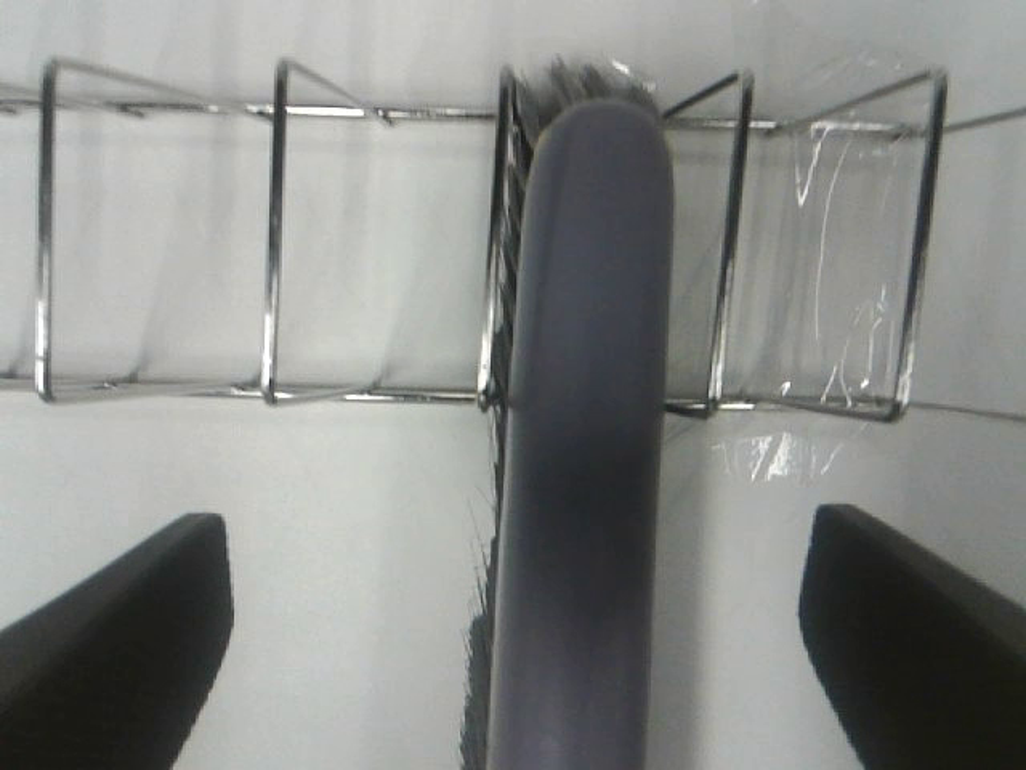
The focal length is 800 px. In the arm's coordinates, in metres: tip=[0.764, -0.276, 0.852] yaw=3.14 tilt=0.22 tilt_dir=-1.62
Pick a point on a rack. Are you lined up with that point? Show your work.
Rack: at (274, 225)
Spot straight below the gripper: (510, 519)
Offset right in the picture ≈ -0.068 m
Offset up in the picture ≈ 0.052 m
Picture right, in the arm's axes = (cos(yaw), sin(yaw)) = (cos(3.14), sin(3.14)) = (-1.000, 0.002)
Picture up, in the arm's axes = (-sin(yaw), cos(yaw)) = (-0.002, -1.000)
Move = offset right * picture right + offset up * picture up = -0.068 * (-1.000, 0.002) + 0.052 * (-0.002, -1.000) = (0.068, -0.052) m
New position = tip + move = (0.764, -0.276) + (0.068, -0.052) = (0.832, -0.328) m
Distance to move = sqrt(0.068^2 + (-0.052)^2) = 0.086 m
Lined up (within 0.02 m)? 0.086 >= 0.02, so no
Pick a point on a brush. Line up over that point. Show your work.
Brush: at (577, 403)
Spot straight below the gripper: (510, 519)
Offset right in the picture ≈ 0.012 m
Offset up in the picture ≈ 0.020 m
Picture right, in the arm's axes = (cos(yaw), sin(yaw)) = (cos(3.14), sin(3.14)) = (-1.000, 0.002)
Picture up, in the arm's axes = (-sin(yaw), cos(yaw)) = (-0.002, -1.000)
Move = offset right * picture right + offset up * picture up = 0.012 * (-1.000, 0.002) + 0.020 * (-0.002, -1.000) = (-0.012, -0.020) m
New position = tip + move = (0.764, -0.276) + (-0.012, -0.020) = (0.752, -0.296) m
Distance to move = sqrt((-0.012)^2 + (-0.020)^2) = 0.023 m
Lined up before the move (within 0.02 m)? 0.023 >= 0.02, so no
